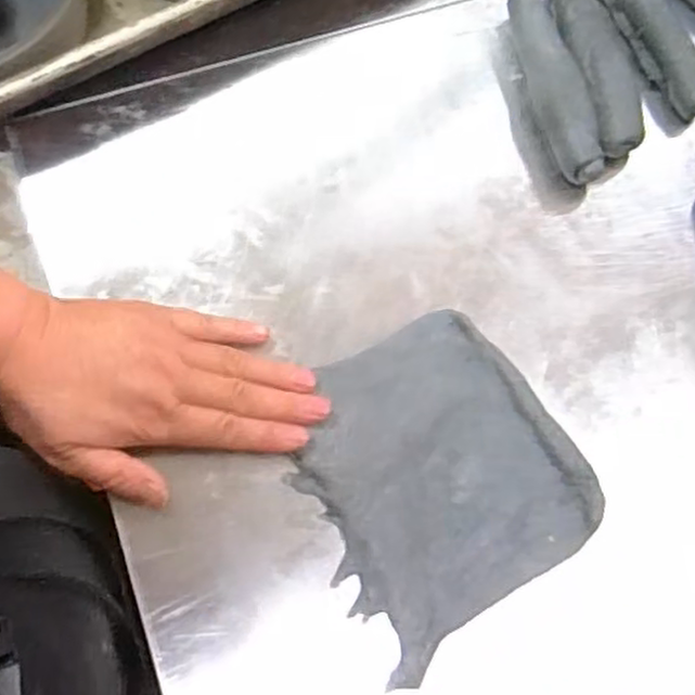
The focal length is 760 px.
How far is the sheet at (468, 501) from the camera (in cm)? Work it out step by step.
Edge pixels: (371, 345), (503, 601)
Actual size ≈ 15.0 cm
Apparent size = √((503 − 371)² + (601 − 345)²) = 288 px
Distance = focal length × actual size / apparent size = 760 × 15.0 / 288 = 39.6 cm
